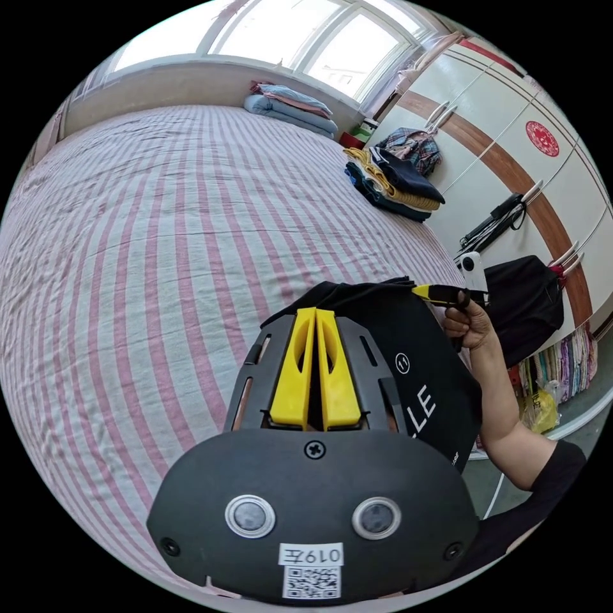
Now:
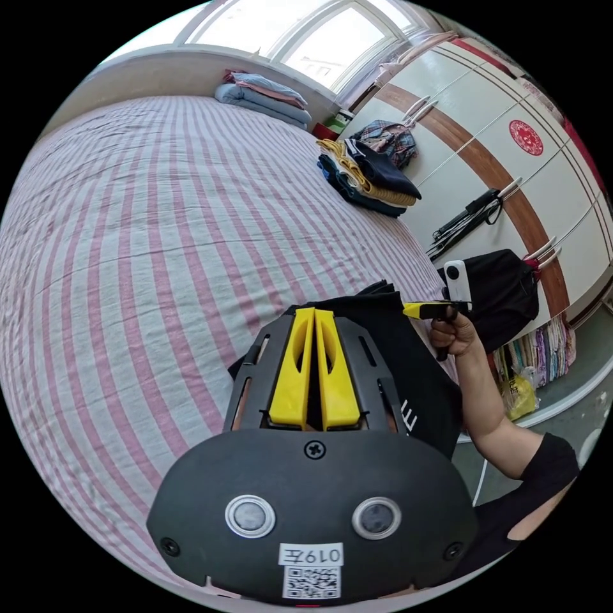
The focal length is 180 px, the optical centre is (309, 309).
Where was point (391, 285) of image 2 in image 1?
[411, 281]
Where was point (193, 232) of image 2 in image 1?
[239, 221]
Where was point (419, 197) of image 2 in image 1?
[442, 202]
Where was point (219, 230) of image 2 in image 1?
[261, 221]
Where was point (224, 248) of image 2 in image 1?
[265, 235]
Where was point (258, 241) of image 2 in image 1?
[294, 232]
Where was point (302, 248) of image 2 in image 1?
[331, 241]
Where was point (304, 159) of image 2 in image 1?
[332, 166]
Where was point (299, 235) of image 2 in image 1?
[329, 230]
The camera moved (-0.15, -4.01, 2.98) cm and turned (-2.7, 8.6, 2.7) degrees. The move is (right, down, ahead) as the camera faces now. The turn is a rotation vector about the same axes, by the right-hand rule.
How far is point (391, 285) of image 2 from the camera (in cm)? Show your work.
Same point in image 1: (411, 281)
Lens distortion: too large to triangulate
Estimated depth ≈ 30.9 cm
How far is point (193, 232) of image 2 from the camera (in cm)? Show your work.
Same point in image 1: (239, 221)
Lens distortion: too large to triangulate
Estimated depth ≈ 17.9 cm
